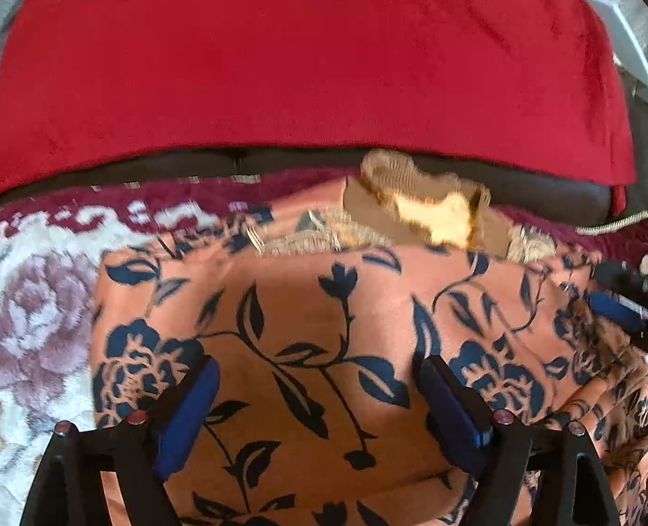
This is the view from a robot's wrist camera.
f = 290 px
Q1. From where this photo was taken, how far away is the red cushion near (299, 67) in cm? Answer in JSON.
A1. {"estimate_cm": 25}

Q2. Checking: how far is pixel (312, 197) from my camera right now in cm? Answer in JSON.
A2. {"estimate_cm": 20}

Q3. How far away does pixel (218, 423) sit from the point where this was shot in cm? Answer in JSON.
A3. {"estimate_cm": 11}

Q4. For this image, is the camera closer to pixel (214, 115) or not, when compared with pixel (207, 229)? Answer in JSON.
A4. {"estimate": false}

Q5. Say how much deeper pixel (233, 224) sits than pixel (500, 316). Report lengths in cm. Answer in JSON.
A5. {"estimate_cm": 4}

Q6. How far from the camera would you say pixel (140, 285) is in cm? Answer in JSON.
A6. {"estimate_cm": 14}

